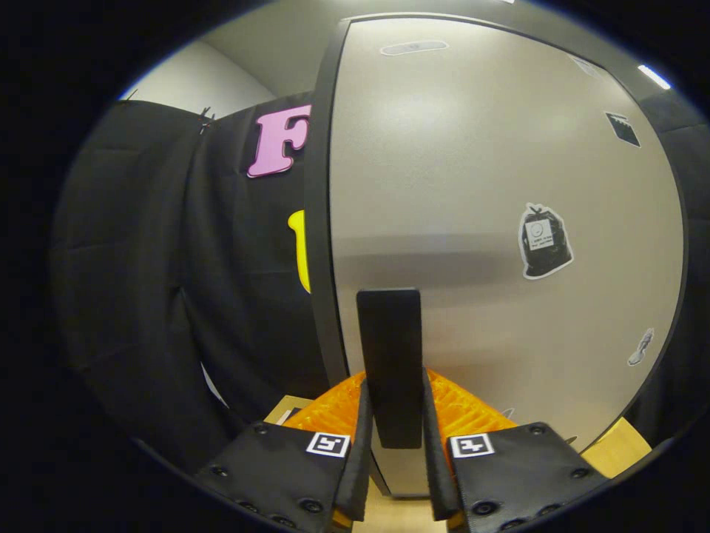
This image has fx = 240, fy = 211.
Q1. Distance from camera to point <382, 193>: does it exceed 0.22 metres? (Y/N)
A1. N.

Q2. Guess how far point <387, 226> is from the lens. (Unit: m) Number only.
A2. 0.132

Q3. Is point <475, 411> nearer to the camera than point <283, 300>, or the other way round?
A3. point <475, 411>

Q4. What depth does the camera see point <258, 175> at? (Unit: m) Number only.
A4. 0.839

Q5. Need depth of point <551, 339> from the camera. (Unit: m) Number only.
A5. 0.120

Q6. i need the depth for point <444, 150>
(Unit: m) Number only.
A6. 0.118

